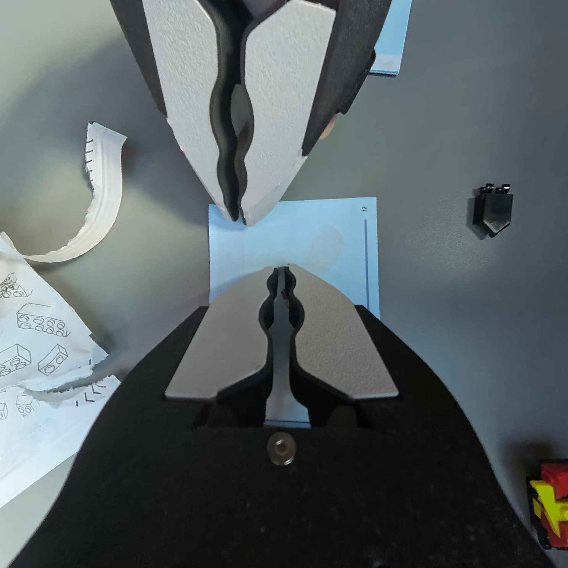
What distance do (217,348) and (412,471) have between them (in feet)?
0.188

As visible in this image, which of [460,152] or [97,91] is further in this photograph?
[97,91]

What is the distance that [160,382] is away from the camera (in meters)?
0.066

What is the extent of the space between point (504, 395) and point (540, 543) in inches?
2.86

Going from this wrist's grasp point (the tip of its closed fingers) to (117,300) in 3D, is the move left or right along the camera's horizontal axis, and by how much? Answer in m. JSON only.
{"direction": "left", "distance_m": 0.109}

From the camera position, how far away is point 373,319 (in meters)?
0.089

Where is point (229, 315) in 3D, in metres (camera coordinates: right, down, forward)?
(-0.020, 0.012, 0.090)

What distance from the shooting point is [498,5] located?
140 mm

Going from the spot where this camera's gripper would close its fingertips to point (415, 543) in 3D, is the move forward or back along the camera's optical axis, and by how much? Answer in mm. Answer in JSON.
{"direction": "back", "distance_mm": 105}

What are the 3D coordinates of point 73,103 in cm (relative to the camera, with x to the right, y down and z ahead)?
(-14.5, -12.5, 16.5)

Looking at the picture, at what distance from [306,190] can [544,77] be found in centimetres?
14.8

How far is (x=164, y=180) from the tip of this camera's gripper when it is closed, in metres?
0.099

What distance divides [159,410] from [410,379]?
2.66 inches

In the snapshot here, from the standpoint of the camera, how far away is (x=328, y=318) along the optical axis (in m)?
0.089

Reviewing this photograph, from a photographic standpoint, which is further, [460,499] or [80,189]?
[80,189]

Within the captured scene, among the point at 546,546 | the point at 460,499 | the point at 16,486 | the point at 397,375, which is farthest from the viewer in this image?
the point at 16,486

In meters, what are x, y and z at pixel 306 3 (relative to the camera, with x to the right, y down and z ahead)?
(0.007, -0.081, 0.069)

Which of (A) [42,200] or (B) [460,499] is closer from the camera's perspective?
(B) [460,499]

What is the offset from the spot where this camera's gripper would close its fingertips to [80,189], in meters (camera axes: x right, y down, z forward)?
(-0.138, -0.055, 0.019)

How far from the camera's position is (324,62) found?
0.251 feet

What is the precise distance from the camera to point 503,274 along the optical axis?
0.134 m

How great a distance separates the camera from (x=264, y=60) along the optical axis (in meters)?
0.080

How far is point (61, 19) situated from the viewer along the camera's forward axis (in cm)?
16.8

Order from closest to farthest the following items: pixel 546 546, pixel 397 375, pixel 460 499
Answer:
pixel 460 499 → pixel 397 375 → pixel 546 546

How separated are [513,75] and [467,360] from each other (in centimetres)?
16.6

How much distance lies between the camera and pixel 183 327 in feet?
0.275

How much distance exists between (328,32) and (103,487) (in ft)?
0.410
